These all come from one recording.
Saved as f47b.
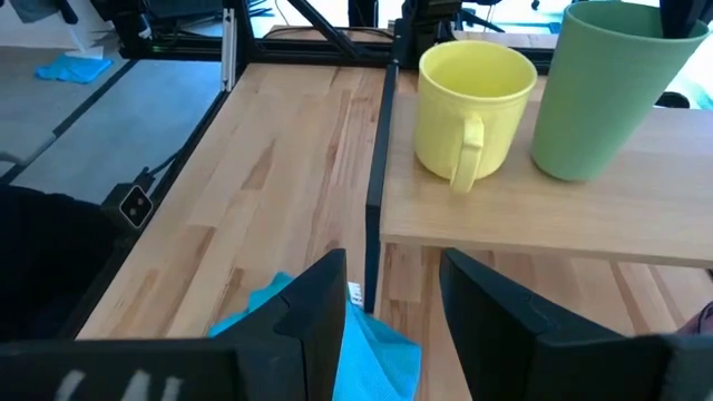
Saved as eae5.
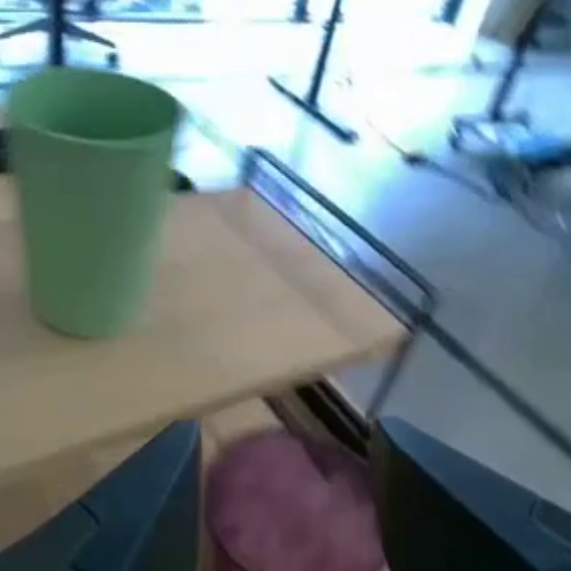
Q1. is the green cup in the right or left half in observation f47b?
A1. right

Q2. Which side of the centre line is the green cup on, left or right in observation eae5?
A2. left

